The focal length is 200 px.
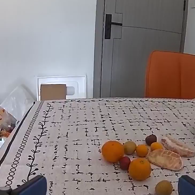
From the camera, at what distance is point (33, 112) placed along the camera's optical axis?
56.5cm

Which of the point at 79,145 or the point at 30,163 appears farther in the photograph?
the point at 79,145

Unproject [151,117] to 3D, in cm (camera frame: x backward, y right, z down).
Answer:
(-54.1, 15.0, 5.4)

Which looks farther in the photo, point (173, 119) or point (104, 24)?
point (104, 24)

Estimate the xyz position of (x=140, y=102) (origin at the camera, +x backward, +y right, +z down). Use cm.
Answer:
(-66.0, 14.4, 1.4)

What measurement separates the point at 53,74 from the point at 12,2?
82.9 cm

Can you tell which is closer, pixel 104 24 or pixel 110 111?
pixel 110 111

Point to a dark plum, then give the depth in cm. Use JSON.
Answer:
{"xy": [151, 139], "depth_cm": 40.4}

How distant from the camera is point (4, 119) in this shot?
1678 millimetres

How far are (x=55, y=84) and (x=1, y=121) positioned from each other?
1.978 feet

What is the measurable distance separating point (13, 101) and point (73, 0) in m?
1.029

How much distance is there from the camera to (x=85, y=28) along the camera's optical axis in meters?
1.742

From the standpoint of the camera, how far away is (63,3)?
1651 millimetres

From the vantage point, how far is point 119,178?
0.311 metres

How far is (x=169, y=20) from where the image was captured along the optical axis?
1767mm

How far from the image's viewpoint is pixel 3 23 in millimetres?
1639

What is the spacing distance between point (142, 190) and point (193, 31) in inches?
70.57

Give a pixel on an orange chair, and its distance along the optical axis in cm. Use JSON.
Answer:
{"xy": [182, 77], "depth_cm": 99.2}

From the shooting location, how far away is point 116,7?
169.5cm

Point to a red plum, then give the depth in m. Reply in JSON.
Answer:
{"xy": [125, 162], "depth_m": 0.329}
